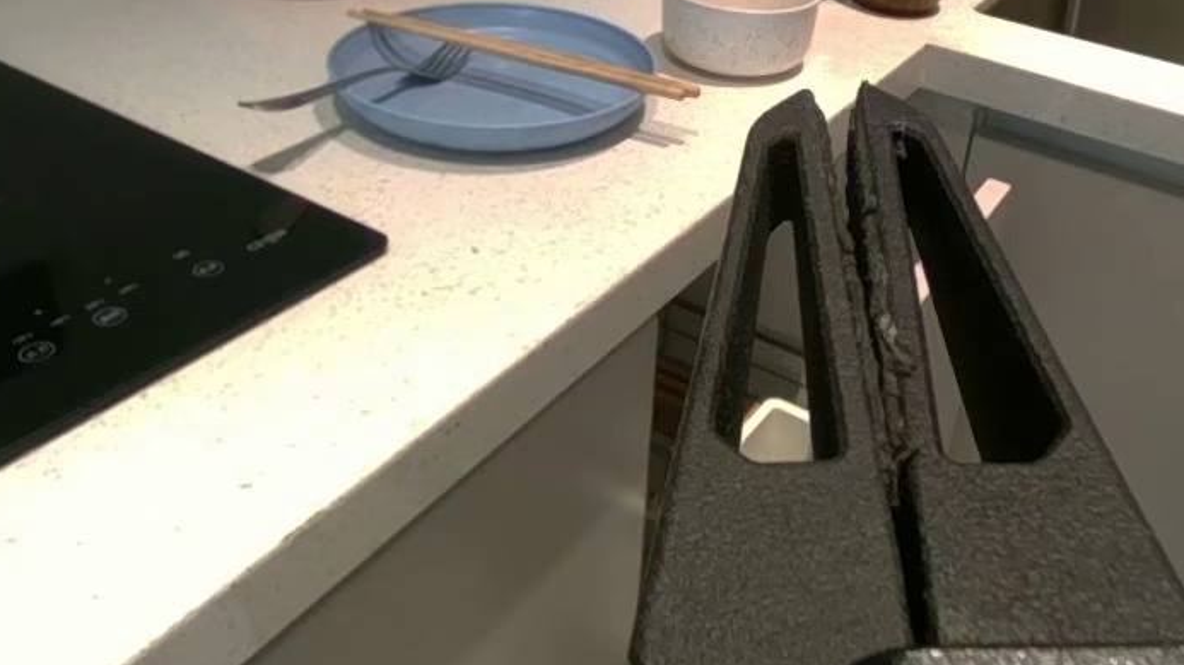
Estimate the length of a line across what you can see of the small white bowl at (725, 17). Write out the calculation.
Real size ≈ 10.5 cm
Opposite edges: (663, 17), (815, 17)
Size in pixels = 815 − 663 = 152 px
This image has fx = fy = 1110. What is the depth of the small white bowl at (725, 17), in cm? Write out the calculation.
Distance from the camera = focal length × real size ÷ size in pixels = 1110 × 10.5 ÷ 152 = 76.7 cm
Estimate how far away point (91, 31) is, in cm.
72.2
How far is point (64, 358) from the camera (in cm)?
43.4
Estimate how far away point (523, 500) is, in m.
0.575
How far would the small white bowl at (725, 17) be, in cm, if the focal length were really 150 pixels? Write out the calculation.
Distance from the camera = focal length × real size ÷ size in pixels = 150 × 10.5 ÷ 152 = 10.4 cm
